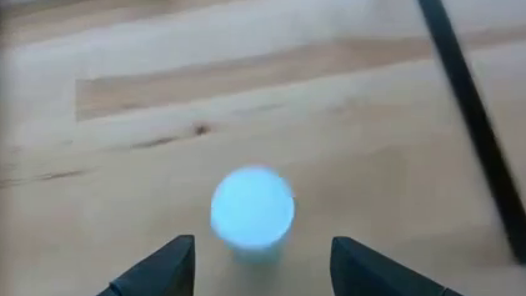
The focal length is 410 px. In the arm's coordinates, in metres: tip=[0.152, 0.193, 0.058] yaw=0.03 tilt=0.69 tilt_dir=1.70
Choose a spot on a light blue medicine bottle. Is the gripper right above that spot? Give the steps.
Light blue medicine bottle: at (251, 207)
Where the gripper would land: (272, 283)
Offset right in the picture ≈ -0.006 m
Offset up in the picture ≈ 0.021 m
Picture right, in the arm's axes = (cos(yaw), sin(yaw)) = (cos(0.03), sin(0.03)) = (1.000, 0.030)
Picture up, in the arm's axes = (-sin(yaw), cos(yaw)) = (-0.030, 1.000)
Move = offset right × picture right + offset up × picture up = -0.006 × (1.000, 0.030) + 0.021 × (-0.030, 1.000) = (-0.007, 0.021) m
Goal = tip + move = (0.152, 0.193) + (-0.007, 0.021) = (0.145, 0.214) m
Length of the move = √((-0.007)² + 0.021²) = 0.022 m
Lined up (within 0.02 m)? 0.022 ≥ 0.02, so no
